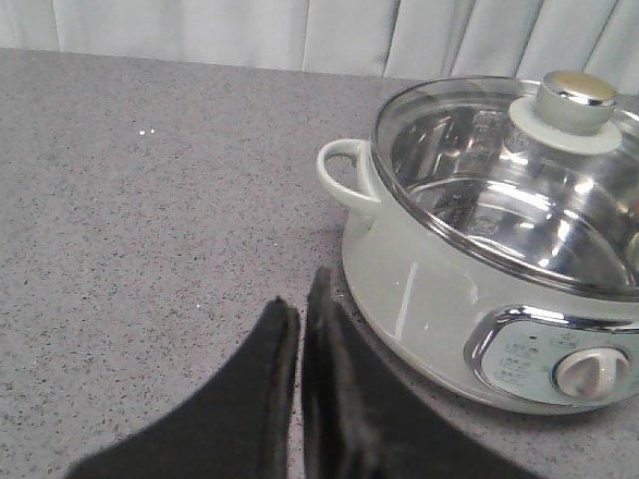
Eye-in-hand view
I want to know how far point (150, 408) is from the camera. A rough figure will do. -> 35 cm, roughly.
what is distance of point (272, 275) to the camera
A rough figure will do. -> Depth: 44 cm.
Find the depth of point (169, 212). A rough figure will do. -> Maybe 48 cm.
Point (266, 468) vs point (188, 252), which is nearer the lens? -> Point (266, 468), by the look of it.
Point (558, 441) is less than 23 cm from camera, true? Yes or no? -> no
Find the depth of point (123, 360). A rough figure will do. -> It's about 37 cm away.
